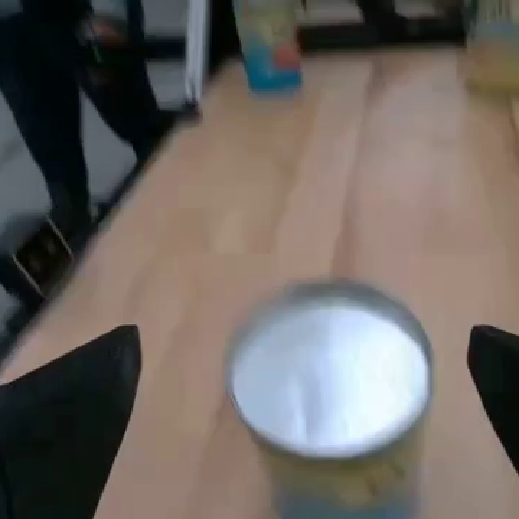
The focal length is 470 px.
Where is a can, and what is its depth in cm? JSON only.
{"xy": [332, 378], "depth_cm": 15.2}
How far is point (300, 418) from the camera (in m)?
0.14
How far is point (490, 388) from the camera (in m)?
0.10
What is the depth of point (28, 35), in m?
0.66
